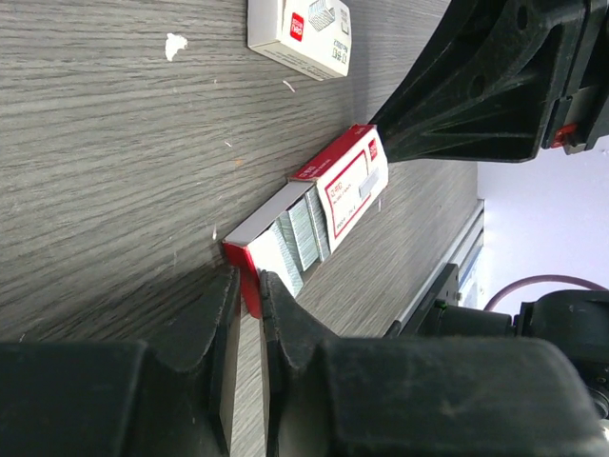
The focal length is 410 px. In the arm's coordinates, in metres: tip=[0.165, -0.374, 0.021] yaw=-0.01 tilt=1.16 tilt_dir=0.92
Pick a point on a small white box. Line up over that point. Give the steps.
Small white box: at (300, 29)
Spot straight below the gripper: (246, 280)
Gap right in the image ≈ 0.016 m
Gap up in the image ≈ 0.092 m
Image right, in the arm's axes = (cos(yaw), sin(yaw)) = (cos(-0.01), sin(-0.01)) = (1.000, -0.010)
Image up, in the arm's axes = (-sin(yaw), cos(yaw)) = (0.010, 1.000)
Move = gap right * image right + gap up * image up = 0.016 * (1.000, -0.010) + 0.092 * (0.010, 1.000) = (0.017, 0.092) m
New position = tip + move = (0.165, -0.374) + (0.017, 0.092) = (0.182, -0.282) m
Length of the move = sqrt(0.017^2 + 0.092^2) = 0.094 m
Lined up before moving (within 0.02 m)? 0.094 >= 0.02, so no
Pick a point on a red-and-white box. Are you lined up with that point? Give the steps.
Red-and-white box: at (344, 171)
Spot straight below the gripper: (246, 280)
Gap right in the image ≈ 0.059 m
Gap up in the image ≈ 0.043 m
Image right, in the arm's axes = (cos(yaw), sin(yaw)) = (cos(-0.01), sin(-0.01)) = (1.000, -0.010)
Image up, in the arm's axes = (-sin(yaw), cos(yaw)) = (0.010, 1.000)
Move = gap right * image right + gap up * image up = 0.059 * (1.000, -0.010) + 0.043 * (0.010, 1.000) = (0.059, 0.042) m
New position = tip + move = (0.165, -0.374) + (0.059, 0.042) = (0.224, -0.332) m
Length of the move = sqrt(0.059^2 + 0.042^2) = 0.072 m
Lined up (within 0.02 m)? 0.072 >= 0.02, so no
